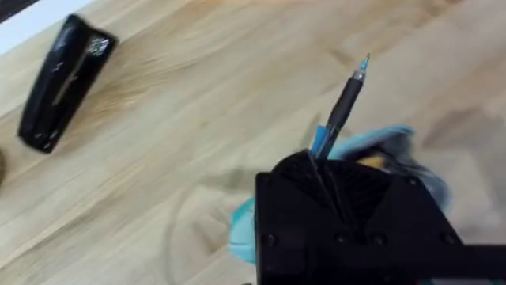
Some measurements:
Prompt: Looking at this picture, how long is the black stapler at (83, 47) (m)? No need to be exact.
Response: The span of the black stapler at (83, 47) along its longest direction is 0.17 m.

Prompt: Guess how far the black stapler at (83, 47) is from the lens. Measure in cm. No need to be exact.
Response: The camera is separated from the black stapler at (83, 47) by 37 cm.

